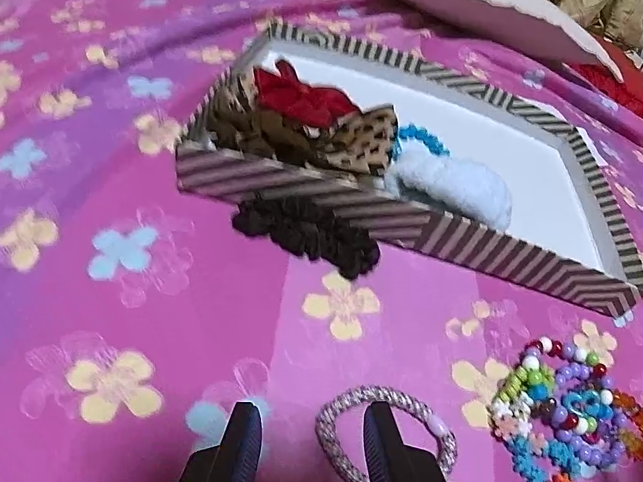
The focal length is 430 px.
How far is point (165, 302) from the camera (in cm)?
20.1
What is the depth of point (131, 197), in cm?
23.3
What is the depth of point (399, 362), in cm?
21.0
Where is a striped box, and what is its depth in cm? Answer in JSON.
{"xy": [227, 175], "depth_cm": 22.6}
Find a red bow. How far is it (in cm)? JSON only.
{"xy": [315, 106], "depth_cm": 25.4}
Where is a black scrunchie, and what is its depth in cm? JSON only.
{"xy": [296, 225], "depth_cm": 23.0}
